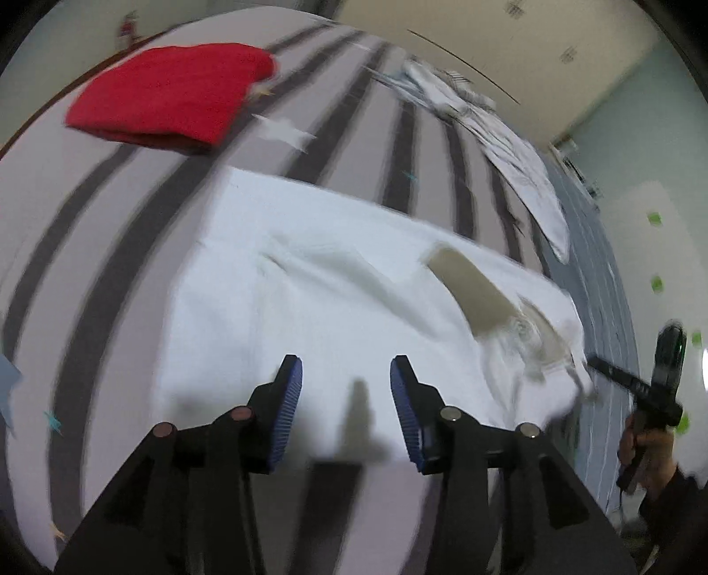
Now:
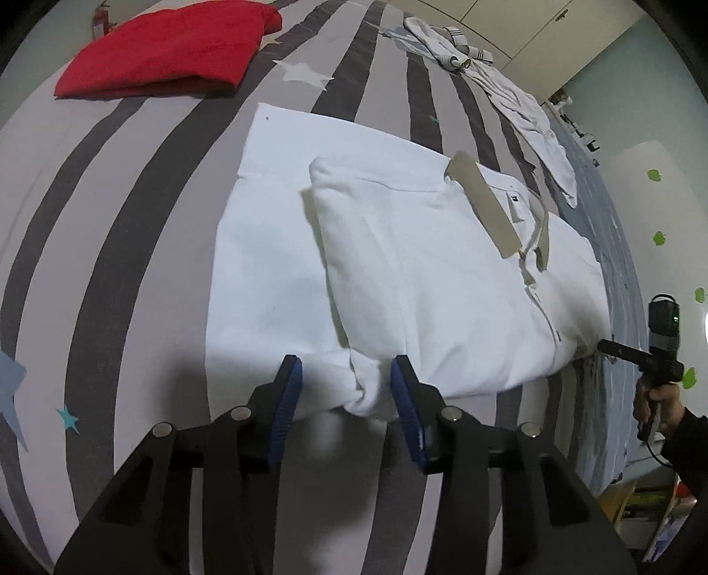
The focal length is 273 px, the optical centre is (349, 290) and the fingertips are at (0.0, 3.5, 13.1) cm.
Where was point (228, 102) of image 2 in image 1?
[208, 162]
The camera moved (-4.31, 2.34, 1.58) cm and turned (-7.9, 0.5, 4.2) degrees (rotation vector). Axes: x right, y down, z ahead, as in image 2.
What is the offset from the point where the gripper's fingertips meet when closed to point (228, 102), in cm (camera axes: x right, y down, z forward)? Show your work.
Match in image 1: (208, 162)
Lens distortion: too large to triangulate
Estimated depth ≈ 17.9 cm
Right of the camera ≈ -10.6 cm
Down from the camera ≈ -16.5 cm
Offset = (right, down, depth) - fingertips = (-10.6, -16.5, 17.9) - (0.0, 3.5, 13.1) = (-10.6, -20.0, 4.8) cm
Would closing now pinch that exact spot? no
